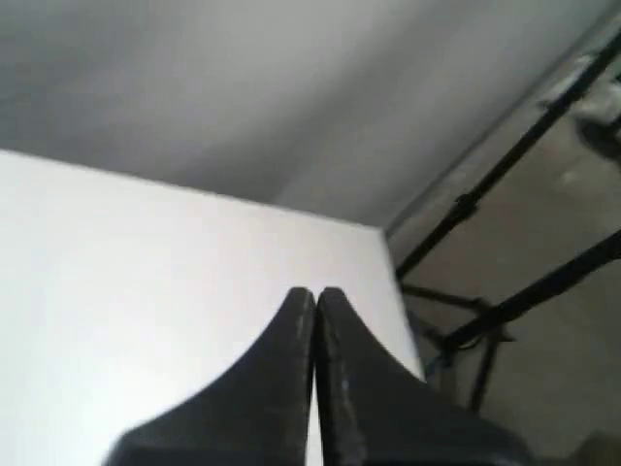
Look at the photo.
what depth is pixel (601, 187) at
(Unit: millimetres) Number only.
1520
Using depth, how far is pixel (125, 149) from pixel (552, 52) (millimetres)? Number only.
633
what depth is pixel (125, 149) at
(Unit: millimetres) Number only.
724
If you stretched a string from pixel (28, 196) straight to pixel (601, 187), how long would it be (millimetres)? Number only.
1602
